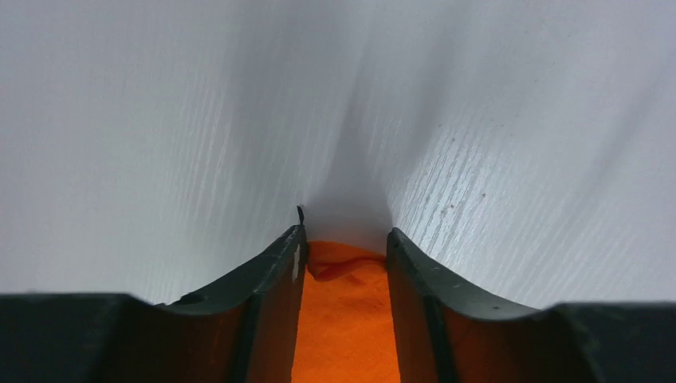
> I need to know which is nearer the camera, the spot at (414, 300) or the spot at (308, 325).
the spot at (414, 300)
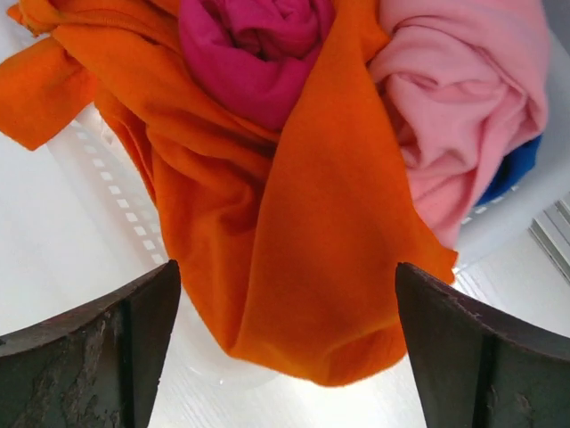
> I need to know which is nearer the camera, the spot at (145, 150) or the spot at (218, 407).
the spot at (145, 150)
